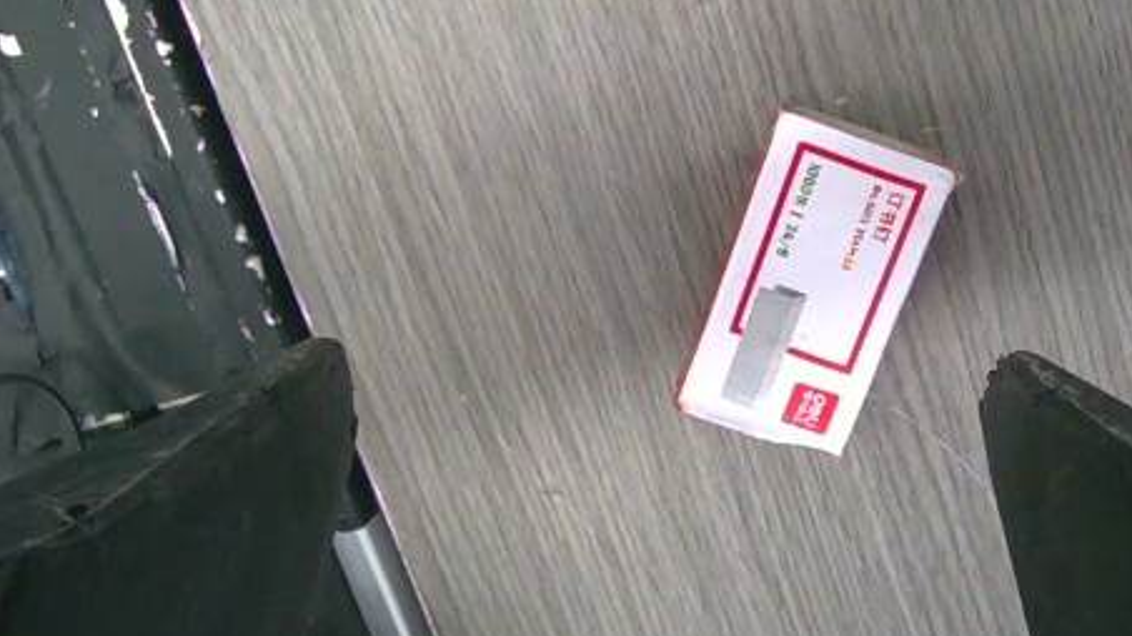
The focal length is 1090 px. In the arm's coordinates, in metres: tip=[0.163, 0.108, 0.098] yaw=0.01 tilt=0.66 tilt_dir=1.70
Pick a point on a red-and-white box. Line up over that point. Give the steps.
Red-and-white box: at (850, 194)
Going straight down, the gripper lands at: (709, 235)
Error right in the image ≈ 0.029 m
Error up in the image ≈ 0.013 m
Image right, in the arm's axes = (cos(yaw), sin(yaw)) = (cos(0.01), sin(0.01)) = (1.000, 0.010)
Image up, in the arm's axes = (-sin(yaw), cos(yaw)) = (-0.010, 1.000)
Move = error right * image right + error up * image up = 0.029 * (1.000, 0.010) + 0.013 * (-0.010, 1.000) = (0.029, 0.013) m
Goal = tip + move = (0.163, 0.108) + (0.029, 0.013) = (0.192, 0.121) m
Length of the move = sqrt(0.029^2 + 0.013^2) = 0.032 m
Lined up to begin with (within 0.02 m)? 0.032 >= 0.02, so no
